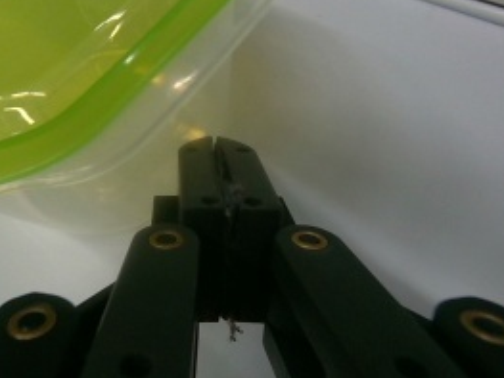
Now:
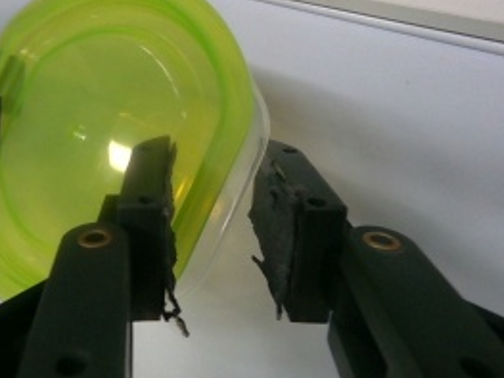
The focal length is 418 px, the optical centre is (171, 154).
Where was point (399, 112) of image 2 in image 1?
[311, 46]
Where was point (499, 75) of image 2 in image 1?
[418, 20]
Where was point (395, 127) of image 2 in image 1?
[303, 60]
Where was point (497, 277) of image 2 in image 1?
[376, 220]
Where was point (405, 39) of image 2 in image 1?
out of view
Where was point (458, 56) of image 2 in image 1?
out of view
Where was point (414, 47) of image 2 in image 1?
out of view
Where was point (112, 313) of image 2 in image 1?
on the gripper
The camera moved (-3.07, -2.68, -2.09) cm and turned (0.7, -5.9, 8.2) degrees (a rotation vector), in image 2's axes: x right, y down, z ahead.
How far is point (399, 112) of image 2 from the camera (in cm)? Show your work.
Same point in image 1: (311, 46)
Lens distortion: small
Without the rotation = (311, 46) rotated by (-0.7, 5.9, -8.2) degrees = (343, 25)
Shift in y = 25 - 112 = -87 px
Pixels from centre = 25 - 154 = -129 px
Depth = (focal length * move down - pixels from centre * move ahead) / shift = (418 * (-2.68) - (-129) * (-2.09)) / (-87) = (-1120.24 - 269.61) / (-87) = -1389.85 / (-87) = 16.0 cm
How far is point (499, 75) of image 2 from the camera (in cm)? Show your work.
Same point in image 1: (418, 20)
Lens distortion: small
Without the rotation = (418, 20) rotated by (-0.7, 5.9, -8.2) degrees = (455, -22)
Shift in y = -22 - 75 = -97 px
Pixels from centre = -22 - 154 = -176 px
Depth = (focal length * move down - pixels from centre * move ahead) / shift = (418 * (-2.68) - (-176) * (-2.09)) / (-97) = (-1120.24 - 367.84) / (-97) = -1488.08 / (-97) = 15.3 cm
